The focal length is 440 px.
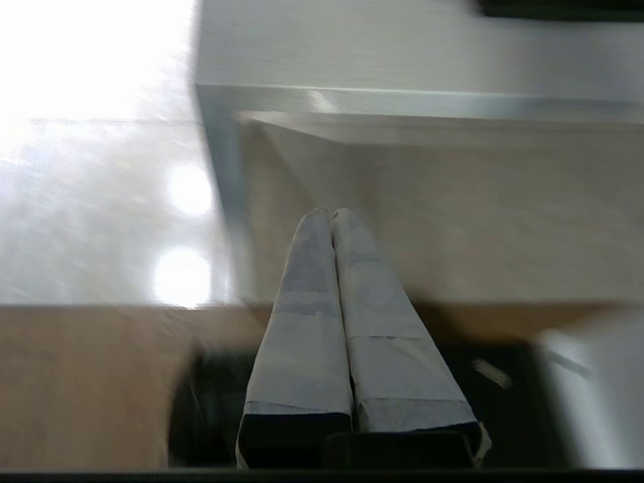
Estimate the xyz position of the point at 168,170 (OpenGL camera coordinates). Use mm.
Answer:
(-470, 219, -1300)

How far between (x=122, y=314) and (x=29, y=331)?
0.23 metres

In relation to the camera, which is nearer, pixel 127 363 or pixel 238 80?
pixel 238 80

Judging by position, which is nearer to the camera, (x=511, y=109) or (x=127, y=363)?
(x=511, y=109)

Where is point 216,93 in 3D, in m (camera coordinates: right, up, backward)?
(-0.108, 0.150, -0.435)

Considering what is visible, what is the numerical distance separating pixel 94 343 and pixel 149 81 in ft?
2.88

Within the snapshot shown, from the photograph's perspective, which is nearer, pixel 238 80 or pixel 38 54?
pixel 238 80

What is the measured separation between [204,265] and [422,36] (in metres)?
0.89

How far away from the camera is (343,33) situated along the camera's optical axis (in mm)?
476

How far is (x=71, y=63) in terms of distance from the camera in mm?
1407

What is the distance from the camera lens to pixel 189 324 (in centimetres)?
110.7

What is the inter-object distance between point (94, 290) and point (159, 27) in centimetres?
98.4

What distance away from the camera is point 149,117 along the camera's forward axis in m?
1.37

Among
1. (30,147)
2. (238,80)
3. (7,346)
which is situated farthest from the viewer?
(30,147)

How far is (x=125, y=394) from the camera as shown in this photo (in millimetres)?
1013

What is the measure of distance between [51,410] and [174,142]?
823mm

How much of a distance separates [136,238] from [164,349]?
33.9 cm

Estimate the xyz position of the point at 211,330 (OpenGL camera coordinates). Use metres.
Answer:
(-0.286, -0.229, -1.102)

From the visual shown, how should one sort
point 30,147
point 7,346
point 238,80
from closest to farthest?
point 238,80 < point 7,346 < point 30,147

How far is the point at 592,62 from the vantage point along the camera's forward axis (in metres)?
0.50

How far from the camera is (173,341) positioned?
1.08 m

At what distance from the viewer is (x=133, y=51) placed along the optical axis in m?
1.46

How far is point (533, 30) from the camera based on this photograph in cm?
50.9
